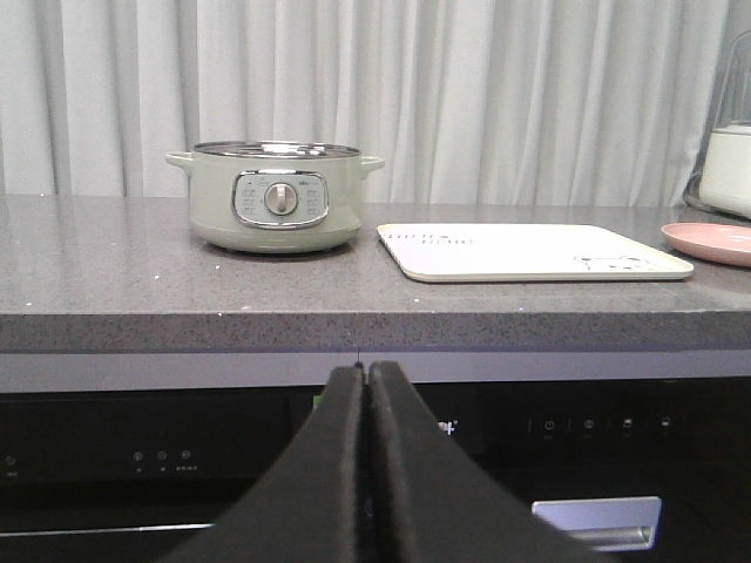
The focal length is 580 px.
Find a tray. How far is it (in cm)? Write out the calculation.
Position in the image: (534, 249)
Opposite edges: (390, 253), (667, 253)
Size in pixels = 667 - 390 = 277 px
Physical size ≈ 38.1 cm
Distance = focal length · physical size / size in pixels = 580 · 38.1 / 277 = 79.8 cm
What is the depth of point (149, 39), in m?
1.08
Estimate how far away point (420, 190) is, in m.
1.21
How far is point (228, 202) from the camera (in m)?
0.72
